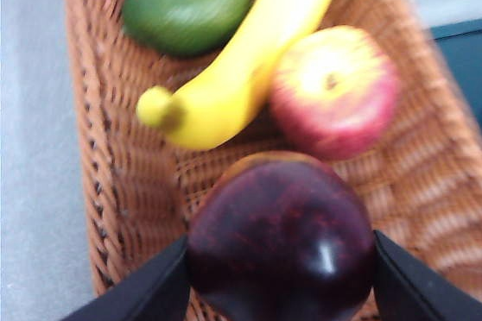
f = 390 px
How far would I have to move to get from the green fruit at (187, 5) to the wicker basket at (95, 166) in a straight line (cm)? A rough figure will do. 11 cm
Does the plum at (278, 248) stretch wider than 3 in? No
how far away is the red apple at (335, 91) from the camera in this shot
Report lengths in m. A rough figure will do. 0.20 m
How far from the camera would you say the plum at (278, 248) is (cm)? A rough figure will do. 9 cm
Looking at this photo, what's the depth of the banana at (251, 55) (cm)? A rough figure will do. 22 cm
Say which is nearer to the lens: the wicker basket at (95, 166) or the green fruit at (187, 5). The wicker basket
